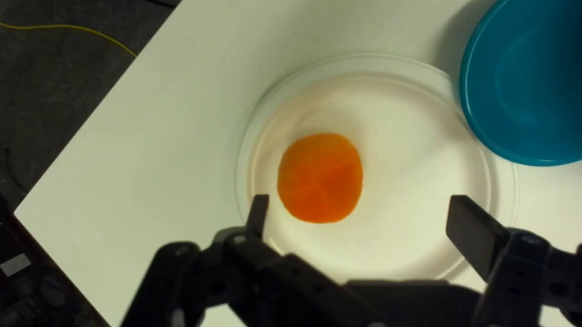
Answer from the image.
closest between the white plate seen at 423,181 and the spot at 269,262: The spot at 269,262
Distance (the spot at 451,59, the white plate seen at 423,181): 77 millimetres
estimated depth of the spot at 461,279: 218 millimetres
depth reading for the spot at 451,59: 197 millimetres
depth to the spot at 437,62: 199 millimetres
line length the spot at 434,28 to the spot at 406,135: 64 millimetres
